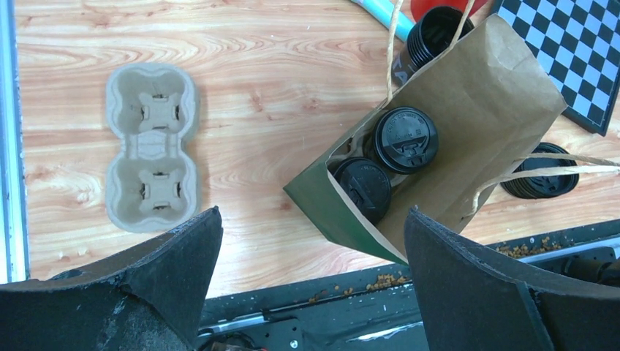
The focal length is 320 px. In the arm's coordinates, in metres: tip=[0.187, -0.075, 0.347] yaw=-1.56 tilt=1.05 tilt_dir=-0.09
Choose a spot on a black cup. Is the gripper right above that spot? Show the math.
Black cup: pixel (401, 145)
Going straight down, the gripper lands at: (271, 223)
Error right in the picture ≈ 0.157 m
Error up in the picture ≈ 0.099 m
Picture right, in the arm's axes = (cos(yaw), sin(yaw)) = (cos(-1.56), sin(-1.56)) = (0.011, -1.000)
Picture up, in the arm's axes = (-sin(yaw), cos(yaw)) = (1.000, 0.011)
Move = error right · picture right + error up · picture up = 0.157 · (0.011, -1.000) + 0.099 · (1.000, 0.011) = (0.101, -0.156) m
Goal = tip + move = (0.187, -0.075) + (0.101, -0.156) = (0.288, -0.231) m
Length of the move = √(0.101² + (-0.156)²) = 0.186 m
Lined up (within 0.02 m)? 0.186 ≥ 0.02, so no
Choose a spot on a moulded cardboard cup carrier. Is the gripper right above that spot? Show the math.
Moulded cardboard cup carrier: pixel (151, 91)
Going straight down, the gripper lands at: (271, 223)
Error right in the picture ≈ -0.172 m
Error up in the picture ≈ 0.174 m
Picture right, in the arm's axes = (cos(yaw), sin(yaw)) = (cos(-1.56), sin(-1.56)) = (0.011, -1.000)
Picture up, in the arm's axes = (-sin(yaw), cos(yaw)) = (1.000, 0.011)
Move = error right · picture right + error up · picture up = -0.172 · (0.011, -1.000) + 0.174 · (1.000, 0.011) = (0.172, 0.174) m
Goal = tip + move = (0.187, -0.075) + (0.172, 0.174) = (0.359, 0.099) m
Length of the move = √(0.172² + 0.174²) = 0.245 m
Lined up (within 0.02 m)? 0.245 ≥ 0.02, so no
